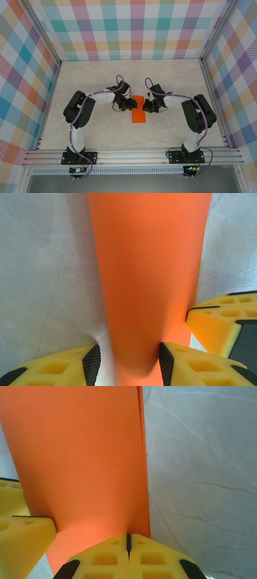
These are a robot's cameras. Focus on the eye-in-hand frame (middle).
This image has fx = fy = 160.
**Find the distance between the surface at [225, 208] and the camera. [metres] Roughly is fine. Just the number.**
0.11

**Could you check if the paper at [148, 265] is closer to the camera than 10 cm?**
yes

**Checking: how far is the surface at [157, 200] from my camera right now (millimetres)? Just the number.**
72

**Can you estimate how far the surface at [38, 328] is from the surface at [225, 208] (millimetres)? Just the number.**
141

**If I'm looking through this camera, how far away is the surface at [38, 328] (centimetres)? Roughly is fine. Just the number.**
7

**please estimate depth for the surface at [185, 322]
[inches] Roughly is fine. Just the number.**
5

